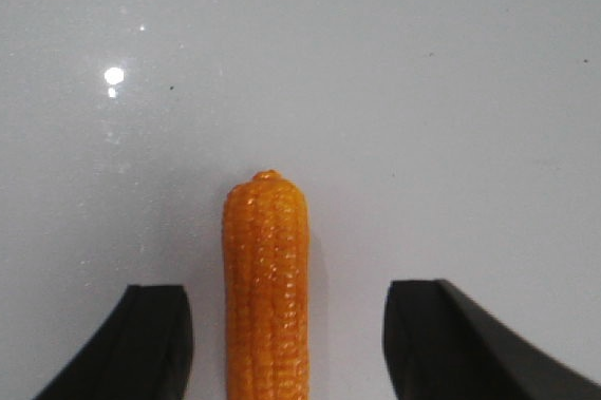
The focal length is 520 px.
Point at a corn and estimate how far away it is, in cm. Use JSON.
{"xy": [265, 230], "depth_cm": 24.3}
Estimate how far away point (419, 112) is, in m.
0.32
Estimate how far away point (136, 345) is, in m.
0.09
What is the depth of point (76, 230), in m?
0.28
